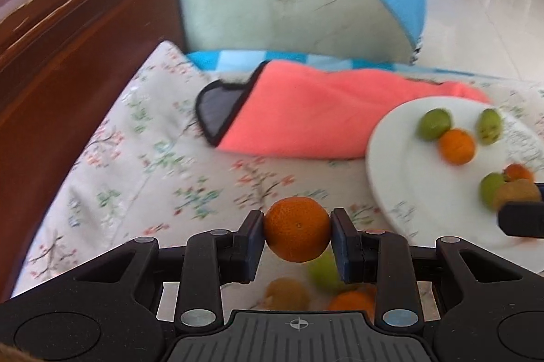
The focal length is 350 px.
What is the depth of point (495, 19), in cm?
135.7
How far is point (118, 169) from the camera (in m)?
0.271
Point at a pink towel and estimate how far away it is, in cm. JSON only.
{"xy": [293, 110], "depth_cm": 30.8}
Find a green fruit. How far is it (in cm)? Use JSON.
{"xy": [437, 122], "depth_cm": 30.0}
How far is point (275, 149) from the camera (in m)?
0.296
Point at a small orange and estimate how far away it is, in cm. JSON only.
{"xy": [295, 224], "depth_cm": 13.6}
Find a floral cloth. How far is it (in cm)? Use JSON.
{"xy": [146, 174], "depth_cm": 29.1}
